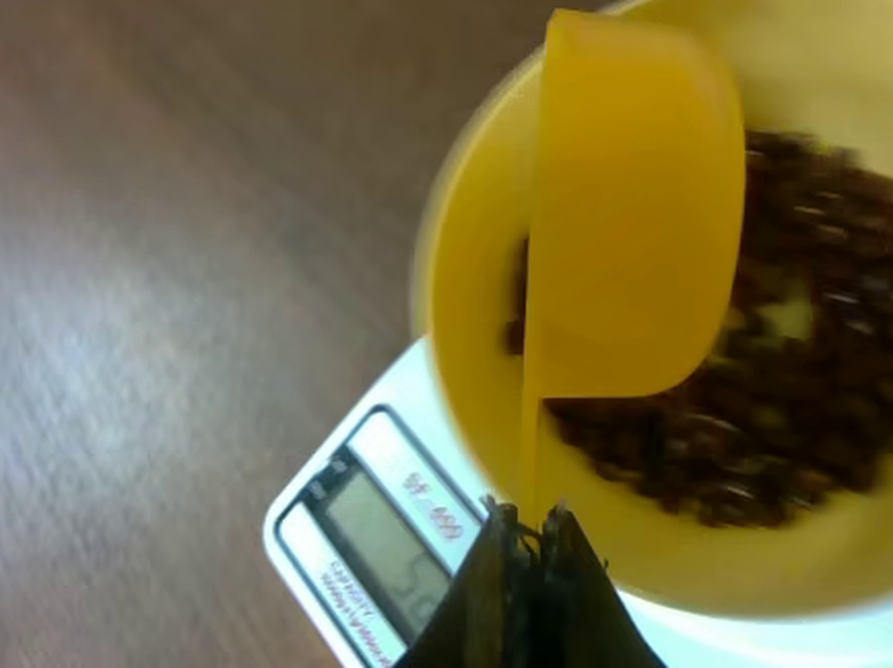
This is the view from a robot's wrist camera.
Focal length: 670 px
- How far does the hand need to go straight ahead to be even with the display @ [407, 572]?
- 6.6 cm
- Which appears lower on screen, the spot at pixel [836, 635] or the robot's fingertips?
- The spot at pixel [836, 635]
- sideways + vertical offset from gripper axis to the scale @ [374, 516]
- Left 4.9 cm, down 6.7 cm
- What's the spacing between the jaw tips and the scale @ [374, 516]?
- 11.3 cm
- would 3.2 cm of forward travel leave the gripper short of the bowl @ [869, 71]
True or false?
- True
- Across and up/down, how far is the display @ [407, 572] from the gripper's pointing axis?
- Left 3.8 cm, down 7.7 cm
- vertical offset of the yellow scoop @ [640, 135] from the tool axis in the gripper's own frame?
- Up 5.1 cm
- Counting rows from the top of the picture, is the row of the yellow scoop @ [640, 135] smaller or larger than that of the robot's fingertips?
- Smaller
